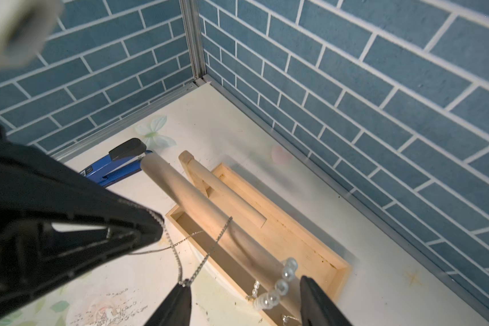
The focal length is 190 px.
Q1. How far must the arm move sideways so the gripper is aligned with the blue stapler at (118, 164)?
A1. Left by 25.4 centimeters

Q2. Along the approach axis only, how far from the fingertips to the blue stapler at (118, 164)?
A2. 30.1 centimeters

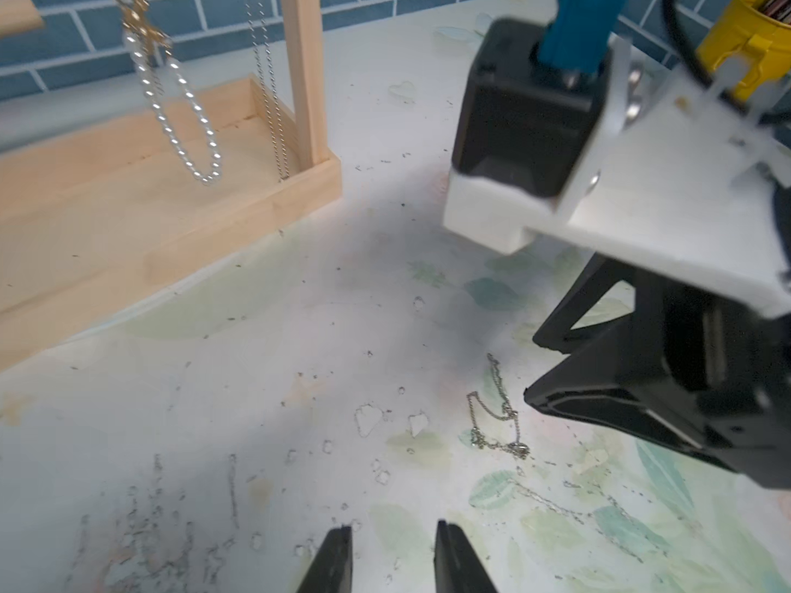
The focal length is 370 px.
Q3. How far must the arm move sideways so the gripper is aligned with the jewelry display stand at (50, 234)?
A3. Left by 27.4 centimeters

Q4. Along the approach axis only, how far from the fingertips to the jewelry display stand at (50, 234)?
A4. 23.0 centimeters

